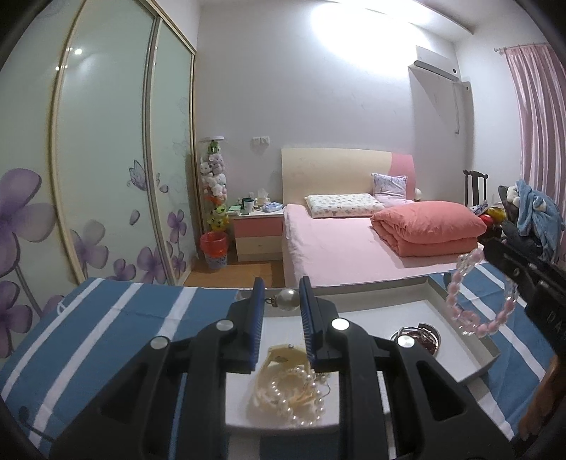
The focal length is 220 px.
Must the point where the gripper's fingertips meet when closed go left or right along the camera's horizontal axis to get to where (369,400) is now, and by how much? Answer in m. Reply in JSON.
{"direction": "right", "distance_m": 0.023}

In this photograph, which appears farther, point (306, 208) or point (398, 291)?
point (306, 208)

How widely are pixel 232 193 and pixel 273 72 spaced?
1.347 m

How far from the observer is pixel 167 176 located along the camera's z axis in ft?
4.797

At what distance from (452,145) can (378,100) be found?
1219mm

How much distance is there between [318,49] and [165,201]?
6.956 ft

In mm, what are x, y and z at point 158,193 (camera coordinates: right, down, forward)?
(-866, -259, 1330)

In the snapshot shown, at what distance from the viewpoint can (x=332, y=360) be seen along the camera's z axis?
0.209 ft

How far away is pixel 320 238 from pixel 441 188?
2.024 metres

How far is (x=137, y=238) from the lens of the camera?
1.106 m

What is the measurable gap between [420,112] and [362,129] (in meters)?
0.870

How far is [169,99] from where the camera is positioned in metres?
1.346

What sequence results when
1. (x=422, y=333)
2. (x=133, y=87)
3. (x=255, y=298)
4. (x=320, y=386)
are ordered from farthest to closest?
(x=133, y=87) → (x=422, y=333) → (x=320, y=386) → (x=255, y=298)

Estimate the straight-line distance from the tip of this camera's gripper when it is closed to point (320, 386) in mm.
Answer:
147

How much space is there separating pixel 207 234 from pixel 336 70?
2.122 m

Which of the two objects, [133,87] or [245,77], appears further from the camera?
[245,77]

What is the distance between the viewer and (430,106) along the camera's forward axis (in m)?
1.864

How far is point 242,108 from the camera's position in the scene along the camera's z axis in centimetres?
188.1

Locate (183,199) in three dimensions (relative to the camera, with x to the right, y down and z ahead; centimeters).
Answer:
(-88.1, -27.4, 177.1)

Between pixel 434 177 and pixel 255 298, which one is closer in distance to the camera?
pixel 255 298

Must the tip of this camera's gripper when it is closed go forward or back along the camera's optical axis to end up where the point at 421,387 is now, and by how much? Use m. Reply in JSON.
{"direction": "back", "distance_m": 0.090}

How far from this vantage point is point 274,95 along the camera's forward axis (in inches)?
72.83

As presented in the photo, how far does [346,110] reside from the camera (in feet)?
6.272

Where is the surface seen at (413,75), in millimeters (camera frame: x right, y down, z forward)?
(1556, -1849, 1746)

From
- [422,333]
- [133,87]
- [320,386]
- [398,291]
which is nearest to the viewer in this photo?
[320,386]

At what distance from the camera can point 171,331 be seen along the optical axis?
0.261 m

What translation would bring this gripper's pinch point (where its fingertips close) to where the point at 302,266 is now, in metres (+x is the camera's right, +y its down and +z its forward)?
(0.099, 0.144, 0.934)
